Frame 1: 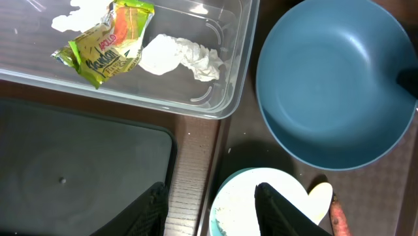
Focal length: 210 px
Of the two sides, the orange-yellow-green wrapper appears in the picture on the left.
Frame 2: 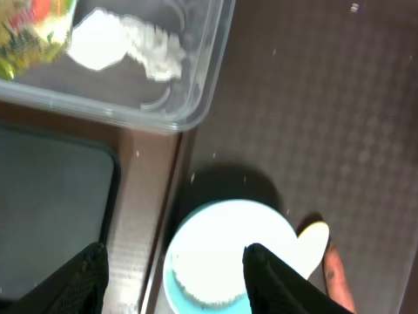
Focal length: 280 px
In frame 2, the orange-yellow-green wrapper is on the left.
